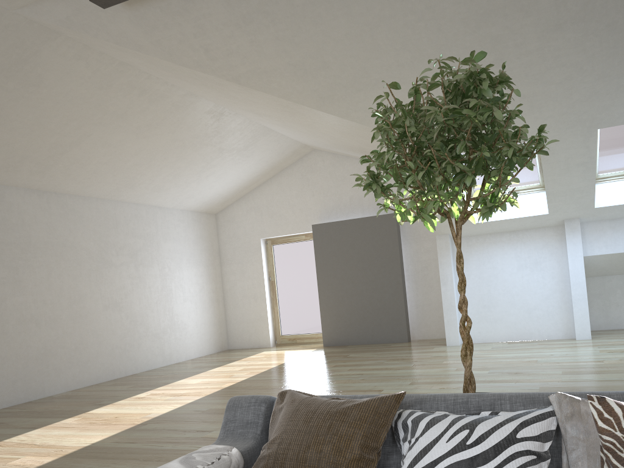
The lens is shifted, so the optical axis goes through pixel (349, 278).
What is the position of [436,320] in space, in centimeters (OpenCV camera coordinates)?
(152, 73, 943)

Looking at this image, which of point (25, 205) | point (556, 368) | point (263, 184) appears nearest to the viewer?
point (556, 368)

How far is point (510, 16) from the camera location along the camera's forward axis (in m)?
4.41

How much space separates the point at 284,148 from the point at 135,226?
286cm

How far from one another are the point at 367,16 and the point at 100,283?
5.79m

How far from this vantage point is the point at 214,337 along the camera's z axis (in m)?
10.6

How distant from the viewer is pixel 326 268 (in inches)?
387

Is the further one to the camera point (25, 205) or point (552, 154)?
point (25, 205)

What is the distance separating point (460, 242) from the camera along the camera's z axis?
2314 millimetres

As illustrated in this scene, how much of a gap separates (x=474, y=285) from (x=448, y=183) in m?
6.40

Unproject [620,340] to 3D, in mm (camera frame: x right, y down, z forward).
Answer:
(3613, 827, 7205)

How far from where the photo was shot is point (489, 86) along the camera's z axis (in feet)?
6.61

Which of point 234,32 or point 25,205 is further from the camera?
point 25,205

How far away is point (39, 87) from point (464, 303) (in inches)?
209

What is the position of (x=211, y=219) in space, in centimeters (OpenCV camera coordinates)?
(-278, -119, 1087)

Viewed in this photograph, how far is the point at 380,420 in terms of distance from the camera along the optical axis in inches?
72.1

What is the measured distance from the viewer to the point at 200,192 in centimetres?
972

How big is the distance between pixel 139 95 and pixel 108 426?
3809 mm

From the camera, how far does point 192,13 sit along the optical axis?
4.52 m

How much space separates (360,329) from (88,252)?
180 inches

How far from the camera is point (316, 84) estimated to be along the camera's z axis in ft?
17.3

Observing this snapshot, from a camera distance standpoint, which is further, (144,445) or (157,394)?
(157,394)

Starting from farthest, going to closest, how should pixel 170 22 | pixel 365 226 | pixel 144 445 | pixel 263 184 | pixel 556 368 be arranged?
1. pixel 263 184
2. pixel 365 226
3. pixel 556 368
4. pixel 170 22
5. pixel 144 445
